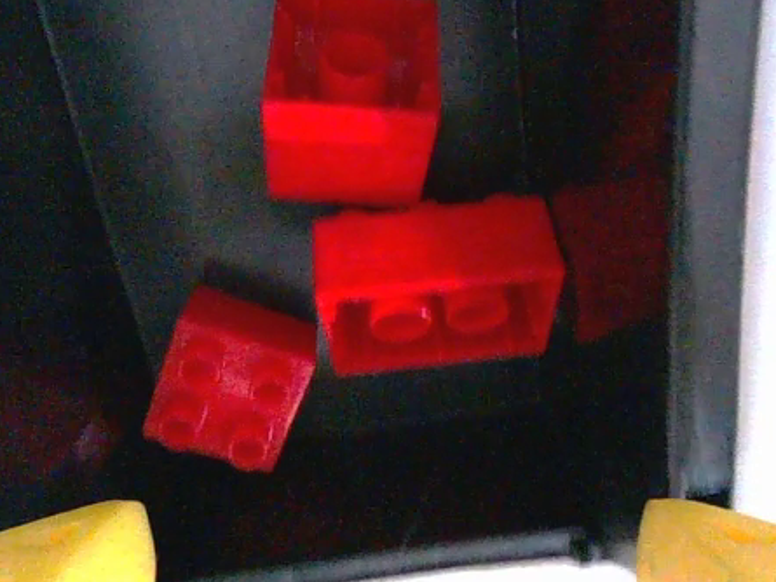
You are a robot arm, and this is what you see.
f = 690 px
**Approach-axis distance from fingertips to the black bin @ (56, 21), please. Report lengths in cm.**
8.2 cm

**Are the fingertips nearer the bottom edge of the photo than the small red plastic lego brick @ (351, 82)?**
yes

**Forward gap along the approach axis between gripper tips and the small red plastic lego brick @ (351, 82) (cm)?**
6.2 cm

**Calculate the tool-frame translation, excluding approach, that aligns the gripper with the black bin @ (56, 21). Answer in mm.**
70 mm left / 58 mm up

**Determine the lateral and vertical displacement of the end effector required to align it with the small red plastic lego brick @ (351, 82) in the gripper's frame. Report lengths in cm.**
0.8 cm left / 4.9 cm up

